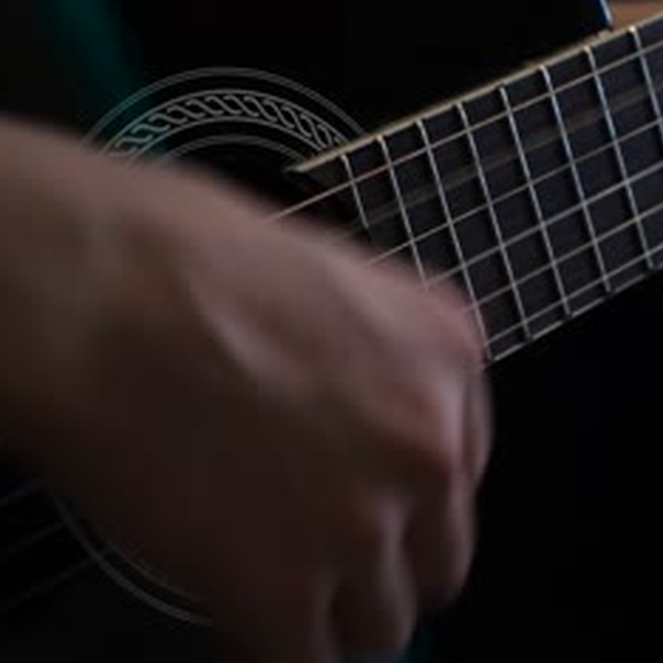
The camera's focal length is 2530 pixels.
**Could you tell me the width of the fret at x=494, y=222, in cm? Digits only.**
0.2

**What's the overall length of the fret at x=494, y=222, in cm? Digits only.**
5.9

**How far off is the fret at x=494, y=222 from whoever took this picture, in cm? Digits only.**
61.4

